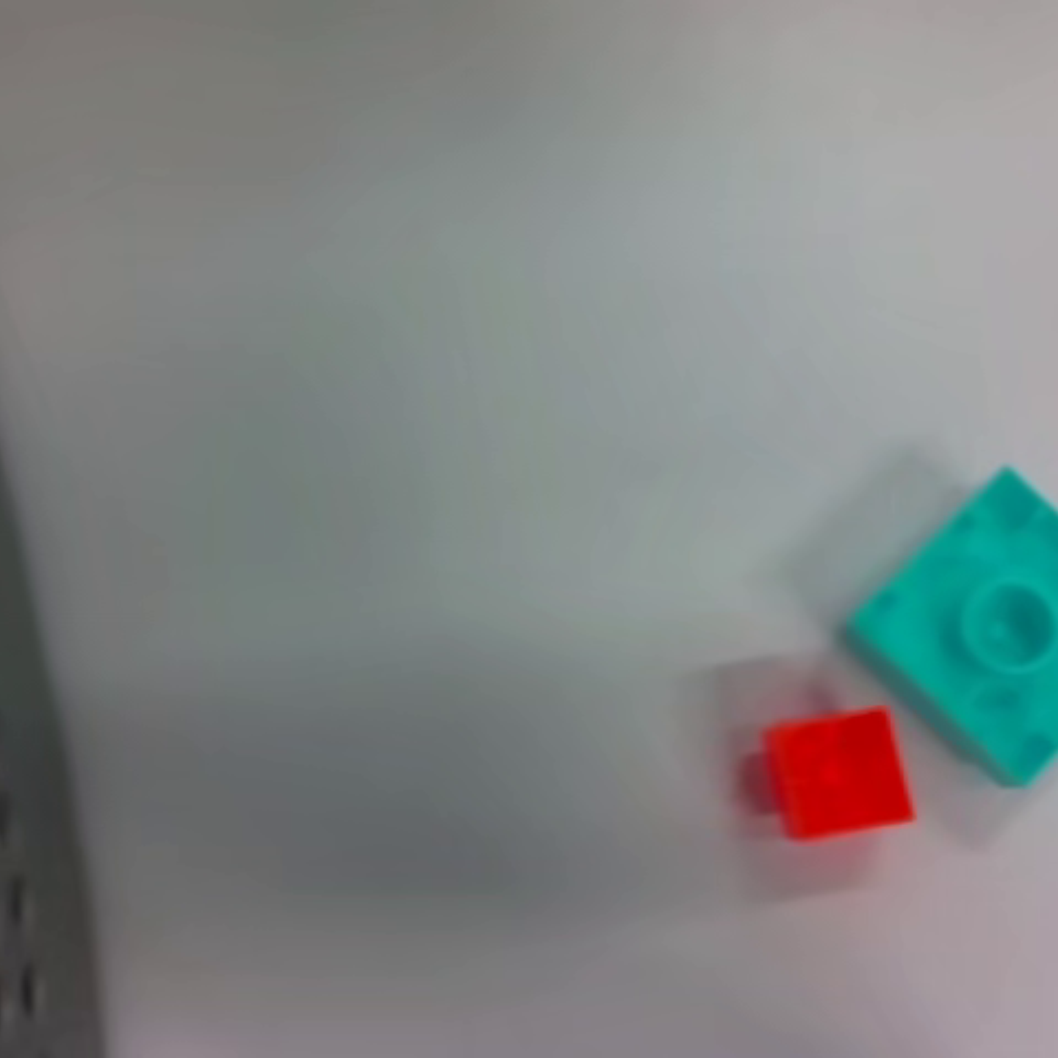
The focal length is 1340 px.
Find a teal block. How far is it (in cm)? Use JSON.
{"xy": [1001, 633], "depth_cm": 18.5}
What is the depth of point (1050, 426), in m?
0.198
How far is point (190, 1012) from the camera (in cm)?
19.0
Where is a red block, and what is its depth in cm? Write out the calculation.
Position in the image: (836, 765)
Endpoints: (775, 785), (901, 762)
Apparent span = √((901 − 775)² + (785 − 762)²) = 128 px
True span ≈ 1.7 cm
Depth = focal length × true span ÷ apparent span = 1340 × 1.7 ÷ 128 = 17.8 cm
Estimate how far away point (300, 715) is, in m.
0.197
